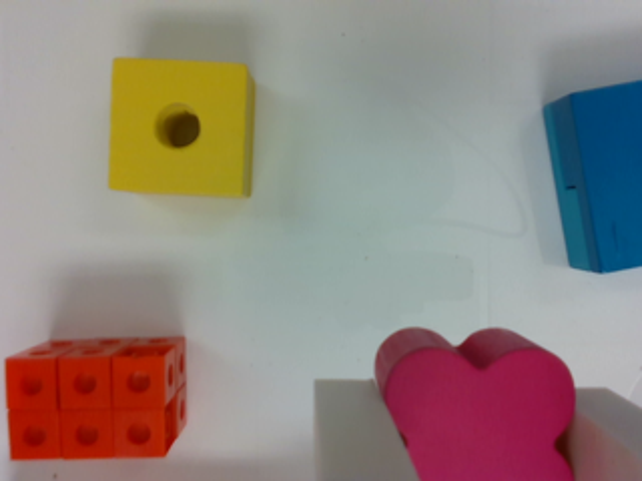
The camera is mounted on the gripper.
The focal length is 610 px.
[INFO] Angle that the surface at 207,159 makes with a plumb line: 89 deg
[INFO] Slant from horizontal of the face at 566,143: 89 deg
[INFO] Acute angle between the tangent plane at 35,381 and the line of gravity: 88 deg
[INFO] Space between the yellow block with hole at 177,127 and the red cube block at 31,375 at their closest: 6.5cm
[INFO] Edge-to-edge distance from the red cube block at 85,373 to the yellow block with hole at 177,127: 6.1cm
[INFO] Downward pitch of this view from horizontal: 87 deg
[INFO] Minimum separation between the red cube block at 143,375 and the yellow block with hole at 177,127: 5.9cm
